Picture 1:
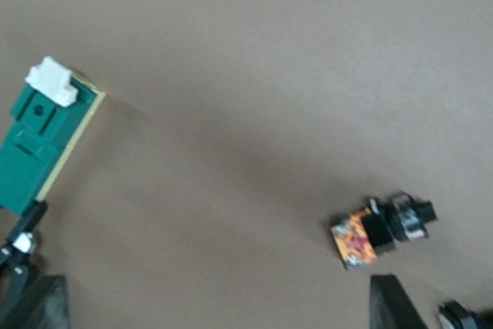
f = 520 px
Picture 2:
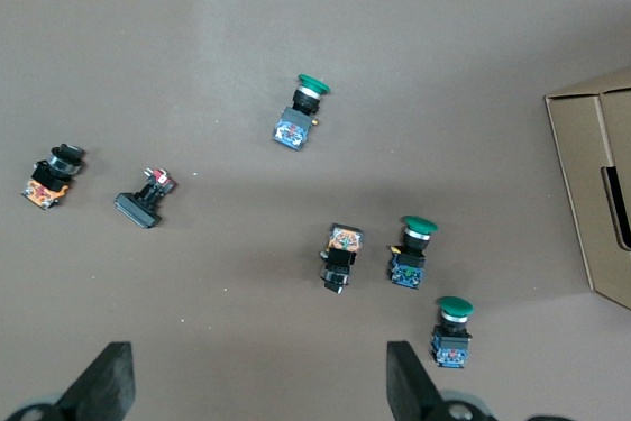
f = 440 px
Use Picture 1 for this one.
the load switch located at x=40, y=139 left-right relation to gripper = Left
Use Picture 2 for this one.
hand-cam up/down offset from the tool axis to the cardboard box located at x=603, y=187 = Up: 3.9 centimeters
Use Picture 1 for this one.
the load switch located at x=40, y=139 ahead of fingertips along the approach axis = 24.9 centimeters
